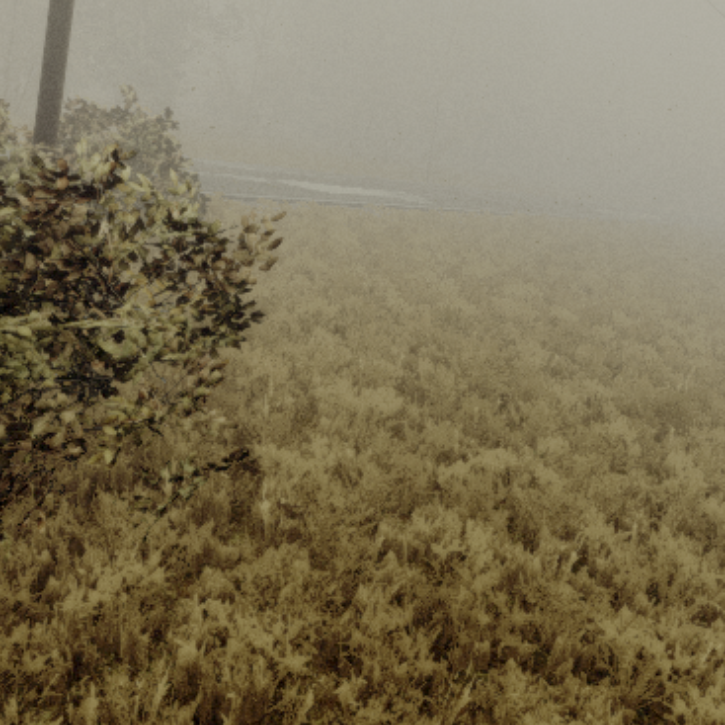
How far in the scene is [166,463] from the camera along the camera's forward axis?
5867 millimetres

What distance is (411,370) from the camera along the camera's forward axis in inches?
366

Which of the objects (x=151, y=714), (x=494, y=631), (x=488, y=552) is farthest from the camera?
(x=488, y=552)

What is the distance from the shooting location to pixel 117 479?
617 cm

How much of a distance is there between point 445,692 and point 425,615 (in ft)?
1.63

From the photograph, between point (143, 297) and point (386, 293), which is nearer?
point (143, 297)

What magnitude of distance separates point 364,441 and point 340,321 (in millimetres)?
3517

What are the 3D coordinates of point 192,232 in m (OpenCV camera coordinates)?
(-1.13, -0.91, 4.45)

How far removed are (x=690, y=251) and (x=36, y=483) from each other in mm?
28301

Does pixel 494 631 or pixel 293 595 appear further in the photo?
pixel 494 631

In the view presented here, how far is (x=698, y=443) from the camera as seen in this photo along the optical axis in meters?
8.62

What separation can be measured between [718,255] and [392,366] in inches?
971

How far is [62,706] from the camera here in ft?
14.0

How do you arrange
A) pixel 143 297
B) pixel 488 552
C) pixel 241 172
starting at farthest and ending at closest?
pixel 241 172 → pixel 143 297 → pixel 488 552

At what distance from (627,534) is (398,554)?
2.28 m

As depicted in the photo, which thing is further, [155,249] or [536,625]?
[155,249]

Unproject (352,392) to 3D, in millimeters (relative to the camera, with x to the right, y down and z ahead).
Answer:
(-65, 300, 7306)

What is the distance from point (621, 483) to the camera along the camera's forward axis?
21.5 feet

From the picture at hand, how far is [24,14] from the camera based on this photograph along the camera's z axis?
2481 centimetres

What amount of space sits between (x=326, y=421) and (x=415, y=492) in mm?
1280

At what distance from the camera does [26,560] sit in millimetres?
4890

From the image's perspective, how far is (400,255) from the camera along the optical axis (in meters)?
15.4
